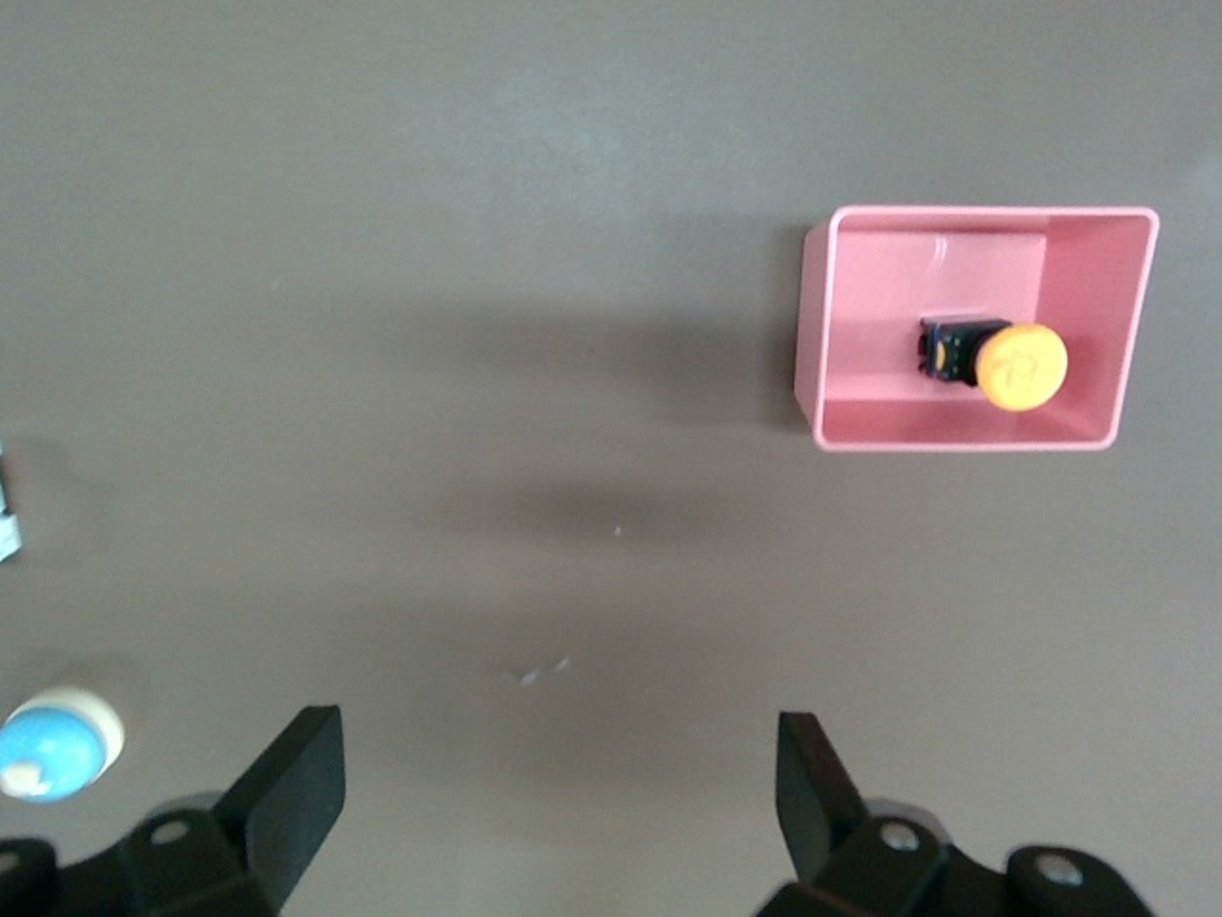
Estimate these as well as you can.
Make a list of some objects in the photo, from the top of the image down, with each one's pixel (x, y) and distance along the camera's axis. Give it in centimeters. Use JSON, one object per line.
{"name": "pink plastic bin", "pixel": [869, 276], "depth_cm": 38.9}
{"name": "yellow and black toy", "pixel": [1022, 365], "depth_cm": 32.3}
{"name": "light blue object", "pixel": [54, 746], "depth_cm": 42.8}

